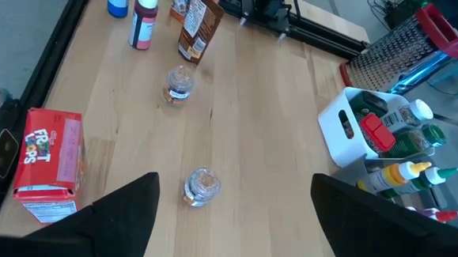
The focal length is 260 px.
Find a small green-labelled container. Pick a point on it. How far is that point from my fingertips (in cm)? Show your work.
Where the fingertips would meet: at (238, 184), depth ~ 10.9 cm
Small green-labelled container: at (425, 137), depth ~ 47.1 cm
Forward = object depth - fingertip depth = 47.1 - 10.9 = 36.2 cm
Right of the fingertips ~ 38.1 cm
Down from the fingertips ~ -2.4 cm
Straight-line distance = sqrt(forward**2 + right**2 + down**2) = sqrt(36.2**2 + 38.1**2 + (-2.4)**2) = 52.6 cm
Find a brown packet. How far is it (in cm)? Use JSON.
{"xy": [205, 12], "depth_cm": 39.5}
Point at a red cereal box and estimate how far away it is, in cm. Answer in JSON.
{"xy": [49, 180], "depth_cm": 18.8}
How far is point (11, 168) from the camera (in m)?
0.289
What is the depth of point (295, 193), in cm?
42.5
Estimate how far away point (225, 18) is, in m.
0.569
